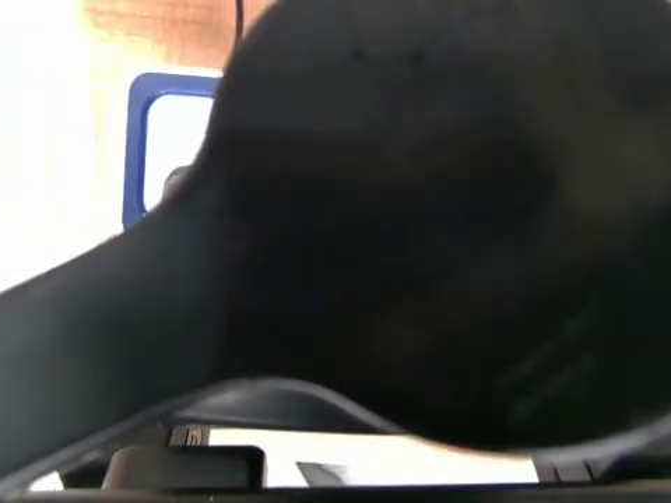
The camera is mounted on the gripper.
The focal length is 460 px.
Query: how far is the surface at (x=146, y=162) from the surface at (x=146, y=120) in real life
I need it in mm. Answer in JSON.
Result: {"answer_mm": 23}
Query: Estimate the camera's range to the surface at (x=146, y=162). I need it in mm. Answer in JSON.
Result: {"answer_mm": 243}
Query: Need to know if the surface at (x=146, y=120) is further from the camera than the surface at (x=14, y=83). Answer in JSON.
Result: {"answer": false}
Query: How far from the camera would you say the surface at (x=58, y=28) is in mm? Answer in JSON.
Result: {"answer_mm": 288}
Query: 200 millimetres: is the surface at (x=25, y=122) farther than that from the camera? Answer in JSON.
Result: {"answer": true}
Query: How far into the scene is the surface at (x=176, y=109), counting from the camera in mm? Answer in JSON.
Result: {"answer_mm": 247}
Query: What's the range from the camera to the surface at (x=21, y=35) in mm? Answer in JSON.
Result: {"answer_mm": 284}
